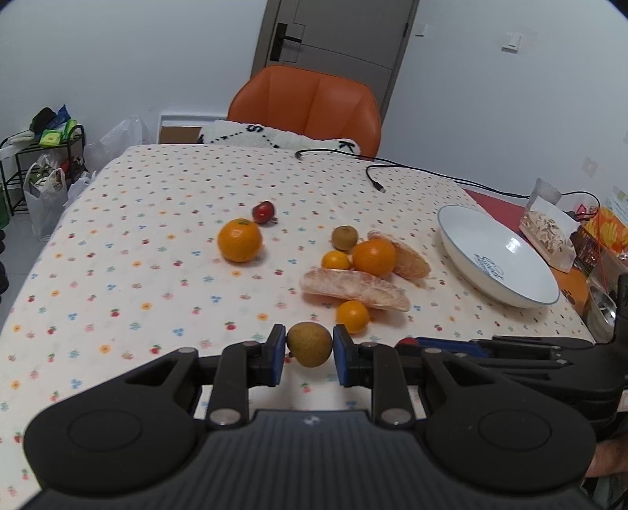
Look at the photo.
The point at column 125, row 288 or the point at column 416, row 219, farther from camera?
The point at column 416, row 219.
So how far is the point at column 416, row 219 from the point at column 417, row 164?
1.228 m.
Is the separation between the point at column 417, row 164 and the camera under 2.7 m? Write 1 for yes and 0 for no.
1
